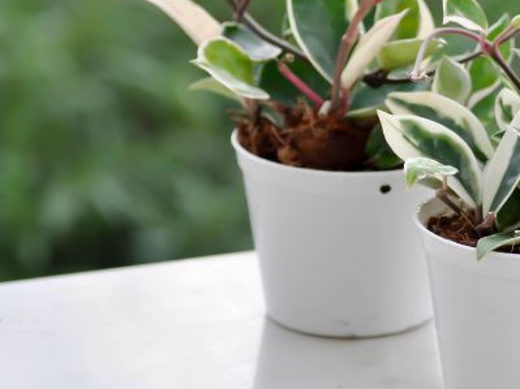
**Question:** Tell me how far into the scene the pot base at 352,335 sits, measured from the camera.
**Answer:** 91.3 centimetres

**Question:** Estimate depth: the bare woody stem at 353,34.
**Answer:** 84.5 centimetres

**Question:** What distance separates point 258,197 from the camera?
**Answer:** 90.3 centimetres

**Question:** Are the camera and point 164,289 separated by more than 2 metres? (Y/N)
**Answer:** N

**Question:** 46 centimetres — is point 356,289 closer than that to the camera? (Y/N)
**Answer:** N

